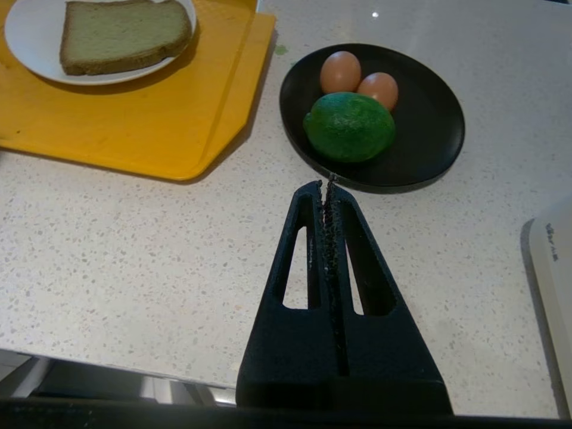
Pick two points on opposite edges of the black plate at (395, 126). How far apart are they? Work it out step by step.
Physical size: about 19.9 cm
Edges: (281, 88), (460, 148)
Size in the image = sqrt((460 - 281)^2 + (148 - 88)^2) = 189 px
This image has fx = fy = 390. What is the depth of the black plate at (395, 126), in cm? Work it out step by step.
Depth = focal length * physical size / size in the image = 390 * 19.9 / 189 = 41.1 cm
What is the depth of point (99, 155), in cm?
36.8
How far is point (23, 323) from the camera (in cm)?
29.5
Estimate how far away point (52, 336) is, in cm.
29.3
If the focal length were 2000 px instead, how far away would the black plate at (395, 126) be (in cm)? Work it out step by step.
Depth = focal length * physical size / size in the image = 2000 * 19.9 / 189 = 210.6 cm
